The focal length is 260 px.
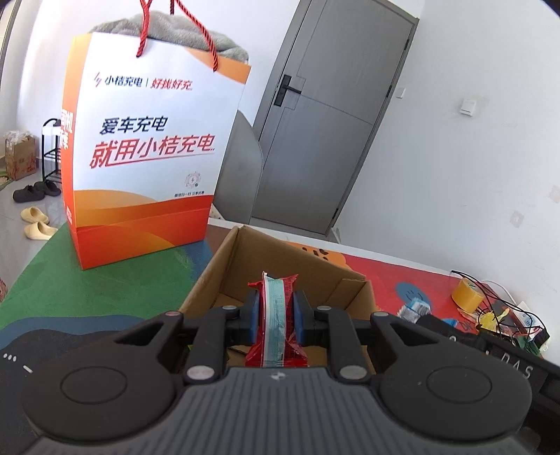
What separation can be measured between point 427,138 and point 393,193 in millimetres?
403

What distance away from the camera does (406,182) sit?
134.7 centimetres

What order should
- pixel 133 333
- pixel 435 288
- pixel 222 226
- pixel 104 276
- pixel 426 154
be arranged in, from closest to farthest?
pixel 133 333, pixel 104 276, pixel 222 226, pixel 435 288, pixel 426 154

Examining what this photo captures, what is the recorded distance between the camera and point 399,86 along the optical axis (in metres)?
1.508

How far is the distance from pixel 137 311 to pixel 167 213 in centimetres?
13.2

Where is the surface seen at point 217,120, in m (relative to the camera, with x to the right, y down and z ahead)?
(-0.072, -0.138, 0.289)

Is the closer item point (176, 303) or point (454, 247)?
point (176, 303)

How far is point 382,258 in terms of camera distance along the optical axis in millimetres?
555

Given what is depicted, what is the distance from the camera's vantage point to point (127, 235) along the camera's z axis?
285 millimetres

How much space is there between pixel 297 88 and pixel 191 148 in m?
1.563

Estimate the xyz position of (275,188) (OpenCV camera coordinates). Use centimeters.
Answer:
(-1.1, -34.6, 193.0)

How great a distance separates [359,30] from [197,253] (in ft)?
6.168

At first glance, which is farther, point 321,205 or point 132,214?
point 321,205

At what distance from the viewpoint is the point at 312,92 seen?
5.187 feet

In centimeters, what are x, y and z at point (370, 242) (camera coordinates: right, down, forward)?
(60.3, 4.9, 159.6)

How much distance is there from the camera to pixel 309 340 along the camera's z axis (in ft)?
0.322

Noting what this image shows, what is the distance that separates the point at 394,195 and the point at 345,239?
574 mm

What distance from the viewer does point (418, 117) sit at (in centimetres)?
129.8

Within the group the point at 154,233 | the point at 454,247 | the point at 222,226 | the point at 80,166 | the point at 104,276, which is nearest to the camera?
the point at 80,166

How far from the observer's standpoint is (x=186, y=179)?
0.310 m

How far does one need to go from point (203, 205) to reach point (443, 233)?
1.093 m

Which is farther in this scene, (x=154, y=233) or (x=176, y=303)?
(x=154, y=233)

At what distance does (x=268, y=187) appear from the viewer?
6.311 feet
